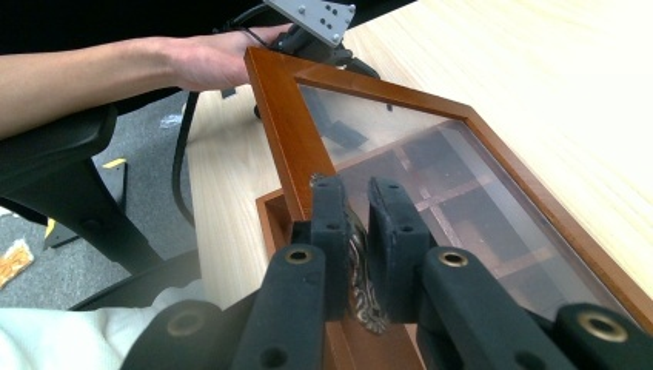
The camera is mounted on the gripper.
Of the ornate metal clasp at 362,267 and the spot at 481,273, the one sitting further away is the ornate metal clasp at 362,267.
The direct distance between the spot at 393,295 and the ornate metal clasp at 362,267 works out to 0.8 inches.
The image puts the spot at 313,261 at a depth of 2.7 inches.
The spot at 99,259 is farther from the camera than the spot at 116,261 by 28.0 inches.
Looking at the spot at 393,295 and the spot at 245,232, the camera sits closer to the spot at 393,295.
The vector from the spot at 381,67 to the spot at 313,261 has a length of 15.9 inches.
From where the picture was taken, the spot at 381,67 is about 16.9 inches away.
